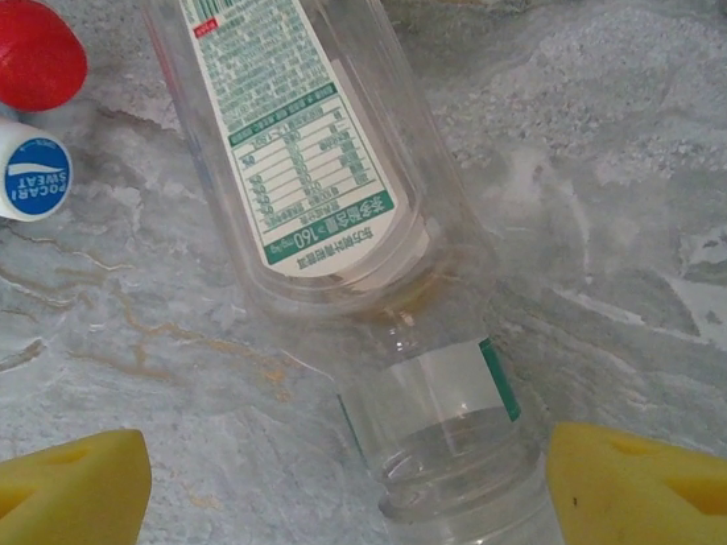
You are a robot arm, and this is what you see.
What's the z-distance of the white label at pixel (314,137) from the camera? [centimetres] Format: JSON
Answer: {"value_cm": 10.7}
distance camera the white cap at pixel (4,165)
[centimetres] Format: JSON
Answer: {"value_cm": 14.4}
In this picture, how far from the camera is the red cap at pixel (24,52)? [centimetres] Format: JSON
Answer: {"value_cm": 15.0}
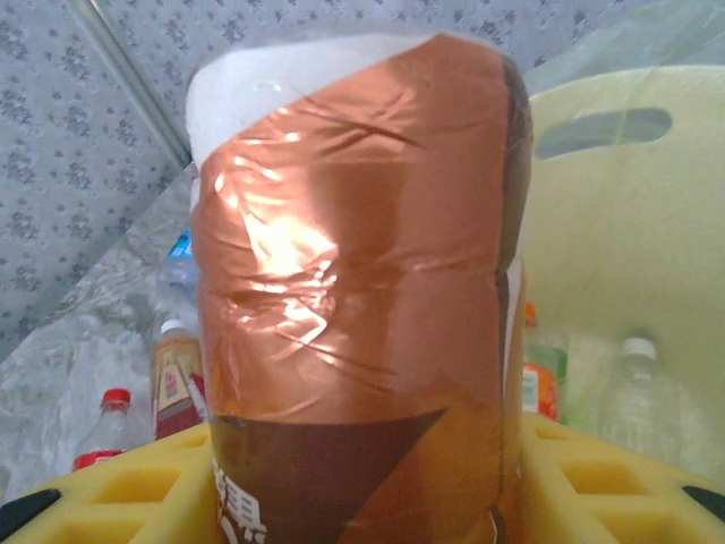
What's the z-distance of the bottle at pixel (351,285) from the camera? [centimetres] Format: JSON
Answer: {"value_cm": 5.5}
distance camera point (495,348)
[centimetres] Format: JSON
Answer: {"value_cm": 6.1}
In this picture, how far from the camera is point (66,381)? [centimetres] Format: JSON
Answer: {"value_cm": 59.7}
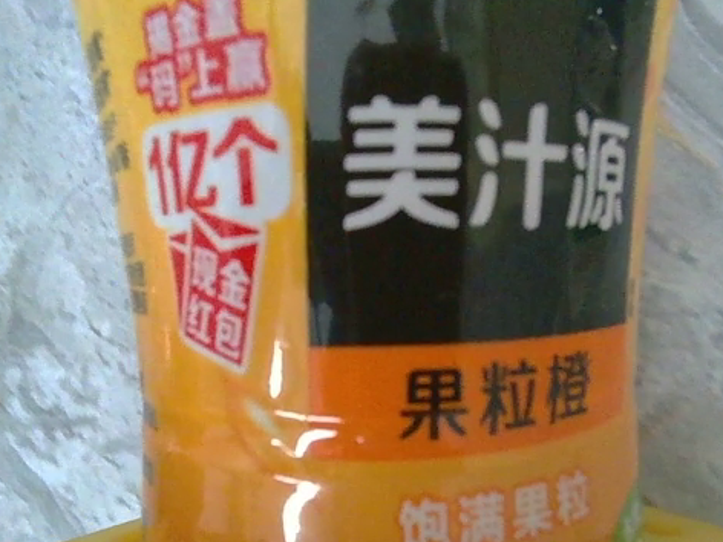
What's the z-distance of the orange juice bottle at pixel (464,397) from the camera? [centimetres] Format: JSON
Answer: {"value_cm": 5.4}
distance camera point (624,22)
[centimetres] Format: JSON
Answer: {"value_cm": 5.8}
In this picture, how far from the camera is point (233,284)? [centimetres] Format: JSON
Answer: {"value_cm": 5.6}
